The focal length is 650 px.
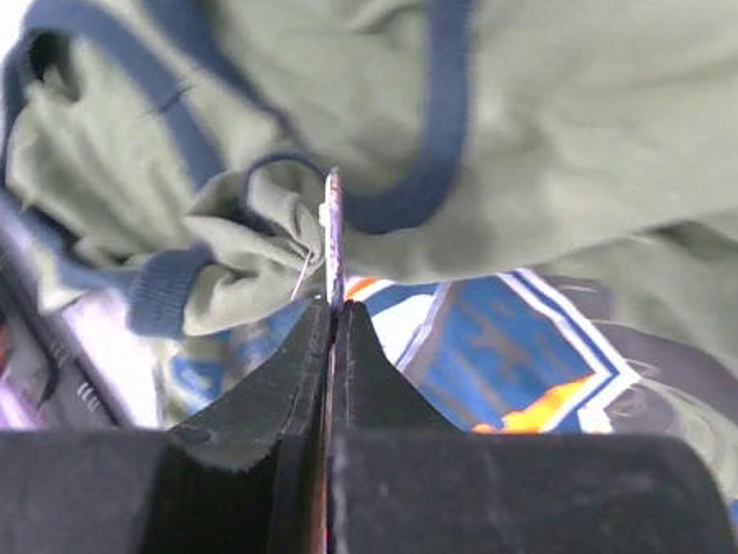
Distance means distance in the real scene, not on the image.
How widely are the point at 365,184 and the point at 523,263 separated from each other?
0.222 feet

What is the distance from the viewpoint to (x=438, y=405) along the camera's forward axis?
0.227 meters

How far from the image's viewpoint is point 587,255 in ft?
0.569

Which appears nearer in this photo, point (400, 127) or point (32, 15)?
point (400, 127)

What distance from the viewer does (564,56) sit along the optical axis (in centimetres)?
14.9

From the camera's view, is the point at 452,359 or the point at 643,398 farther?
the point at 452,359

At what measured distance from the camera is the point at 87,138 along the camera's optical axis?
0.316m

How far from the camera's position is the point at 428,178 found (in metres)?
0.192

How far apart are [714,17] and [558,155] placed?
0.043 meters

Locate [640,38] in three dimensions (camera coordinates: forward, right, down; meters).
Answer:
(0.144, 0.062, -0.054)

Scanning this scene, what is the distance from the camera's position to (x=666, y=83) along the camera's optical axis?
14.3 centimetres

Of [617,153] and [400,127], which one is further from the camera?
[400,127]

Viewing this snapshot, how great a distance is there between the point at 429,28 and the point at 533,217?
5.6cm

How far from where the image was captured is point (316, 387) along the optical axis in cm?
9.4

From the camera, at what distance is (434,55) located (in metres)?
0.166

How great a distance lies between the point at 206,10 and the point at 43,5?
97 mm

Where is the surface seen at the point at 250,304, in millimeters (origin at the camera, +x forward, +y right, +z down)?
(221, -40, 9)
